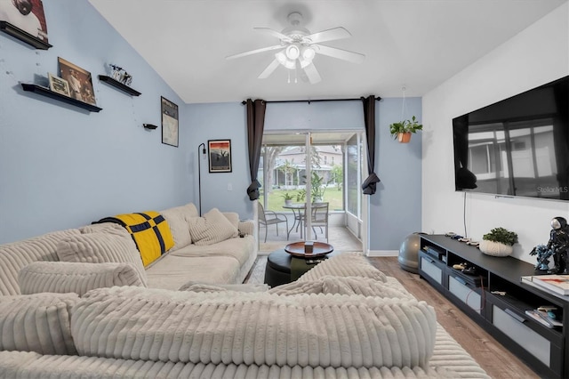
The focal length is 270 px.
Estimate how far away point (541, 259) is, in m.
2.143
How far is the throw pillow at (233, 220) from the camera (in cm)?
391.5
